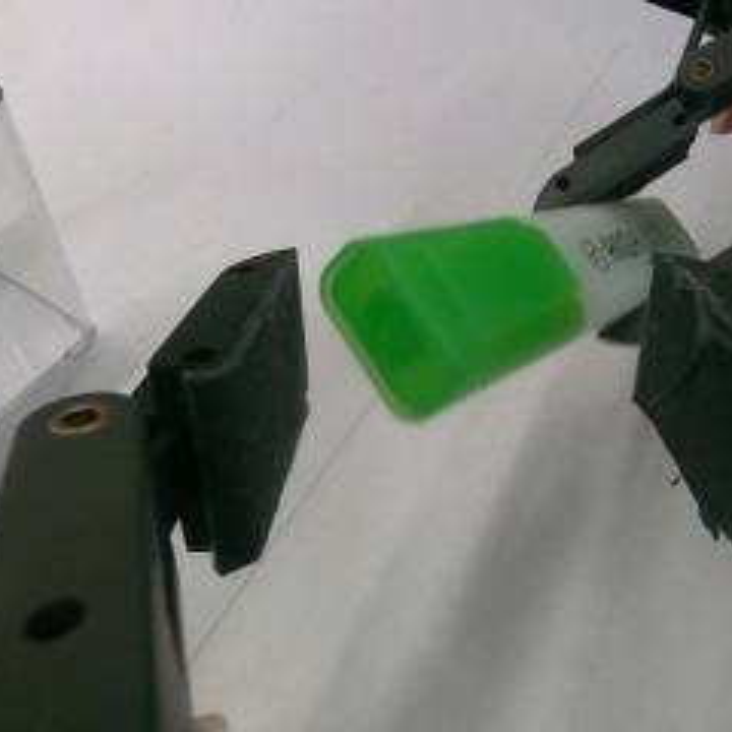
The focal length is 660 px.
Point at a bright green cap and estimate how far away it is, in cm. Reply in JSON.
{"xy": [449, 300], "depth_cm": 9.8}
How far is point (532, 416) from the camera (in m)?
0.221
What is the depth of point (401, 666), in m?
0.170
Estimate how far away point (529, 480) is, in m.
0.207
